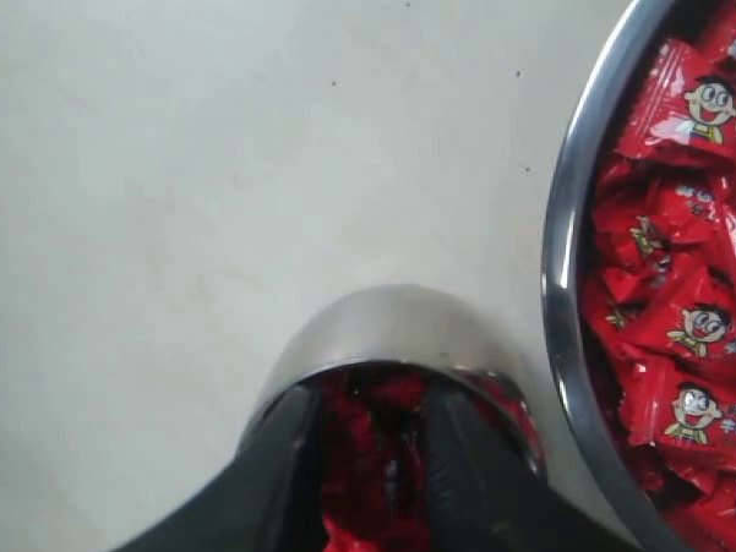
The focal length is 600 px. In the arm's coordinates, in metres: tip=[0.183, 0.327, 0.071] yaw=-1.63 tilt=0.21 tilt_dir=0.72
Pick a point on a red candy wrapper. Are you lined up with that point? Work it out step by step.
Red candy wrapper: pixel (692, 116)
Where the gripper would land: (409, 318)
Error right in the image ≈ 0.070 m
Error up in the image ≈ 0.063 m
Image right, in the arm's axes = (cos(yaw), sin(yaw)) = (cos(-1.63), sin(-1.63)) = (-0.059, -0.998)
Image up, in the arm's axes = (-sin(yaw), cos(yaw)) = (0.998, -0.059)
Move = error right × image right + error up × image up = 0.070 × (-0.059, -0.998) + 0.063 × (0.998, -0.059) = (0.059, -0.074) m
Target = tip + move = (0.183, 0.327) + (0.059, -0.074) = (0.242, 0.253) m
Distance to move = √(0.059² + (-0.074)²) = 0.095 m
Lined up (within 0.02 m)? 0.095 ≥ 0.02, so no
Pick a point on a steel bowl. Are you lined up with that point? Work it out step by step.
Steel bowl: pixel (648, 18)
Where the gripper would land: (409, 318)
Error right in the image ≈ 0.057 m
Error up in the image ≈ 0.086 m
Image right, in the arm's axes = (cos(yaw), sin(yaw)) = (cos(-1.63), sin(-1.63)) = (-0.059, -0.998)
Image up, in the arm's axes = (-sin(yaw), cos(yaw)) = (0.998, -0.059)
Move = error right × image right + error up × image up = 0.057 × (-0.059, -0.998) + 0.086 × (0.998, -0.059) = (0.082, -0.062) m
Target = tip + move = (0.183, 0.327) + (0.082, -0.062) = (0.265, 0.265) m
Distance to move = √(0.082² + (-0.062)²) = 0.103 m
Lined up (within 0.02 m)? 0.103 ≥ 0.02, so no
